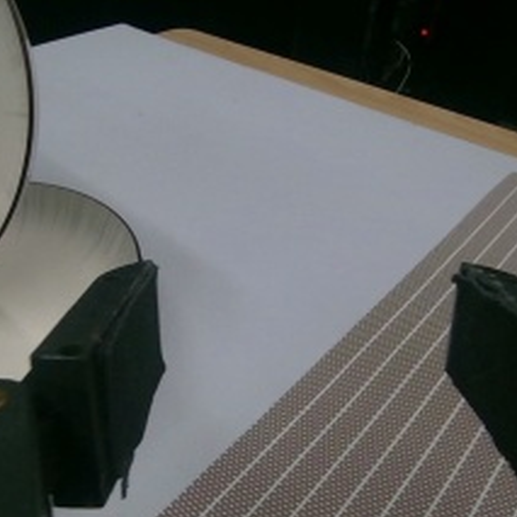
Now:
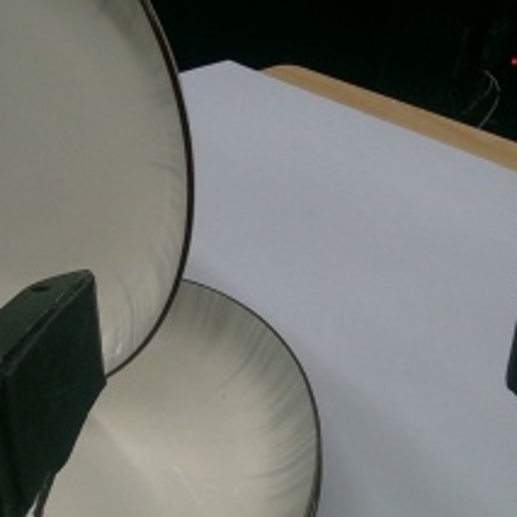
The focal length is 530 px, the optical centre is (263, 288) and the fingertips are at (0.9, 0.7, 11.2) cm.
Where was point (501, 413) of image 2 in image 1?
[334, 295]
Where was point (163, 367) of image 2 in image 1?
[31, 256]
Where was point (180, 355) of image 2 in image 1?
[47, 245]
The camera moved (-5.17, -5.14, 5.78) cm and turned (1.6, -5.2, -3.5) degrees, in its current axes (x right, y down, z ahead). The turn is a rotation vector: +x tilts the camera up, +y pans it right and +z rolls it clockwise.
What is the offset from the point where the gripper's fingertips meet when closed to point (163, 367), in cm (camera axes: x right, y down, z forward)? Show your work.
Match in image 1: (31, 256)
Lens distortion: small
Corrected for the turn = (31, 256) rotated by (-1.6, 5.2, 3.5) degrees = (88, 260)
Shift in y = 260 - 367 = -107 px
Pixels from centre = 260 - 288 = -28 px
Depth = (focal length * move down - pixels from centre * move ahead) / shift = (530 * (-5.14) - (-28) * 5.78) / (-107) = (-2724.2 - (-161.84)) / (-107) = -2562.36 / (-107) = 23.9 cm
Right of the camera = (x - centre x) * depth / focal length = (163 - 263) * 23.9 / 530 = -4.5 cm
Down from the camera = (y - centre y) * depth / focal length = (367 - 288) * 23.9 / 530 = 3.6 cm
From the fingertips = (right, down, depth) - fingertips = (-4.5, 3.6, 23.9) - (0.9, 0.7, 11.2) = (-5.4, 2.9, 12.7) cm
If I closed now, would that point be between the fingertips? no
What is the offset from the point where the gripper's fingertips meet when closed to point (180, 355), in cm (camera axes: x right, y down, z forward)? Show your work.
Match in image 1: (47, 245)
Lens distortion: small
Corrected for the turn = (47, 245) rotated by (-1.6, 5.2, 3.5) degrees = (104, 250)
Shift in y = 250 - 355 = -105 px
Pixels from centre = 250 - 288 = -38 px
Depth = (focal length * move down - pixels from centre * move ahead) / shift = (530 * (-5.14) - (-38) * 5.78) / (-105) = (-2724.2 - (-219.64)) / (-105) = -2504.56 / (-105) = 23.9 cm
Right of the camera = (x - centre x) * depth / focal length = (180 - 263) * 23.9 / 530 = -3.7 cm
Down from the camera = (y - centre y) * depth / focal length = (355 - 288) * 23.9 / 530 = 3.0 cm
From the fingertips = (right, down, depth) - fingertips = (-3.7, 3.0, 23.9) - (0.9, 0.7, 11.2) = (-4.6, 2.3, 12.7) cm
If I closed now, would that point be between the fingertips? no
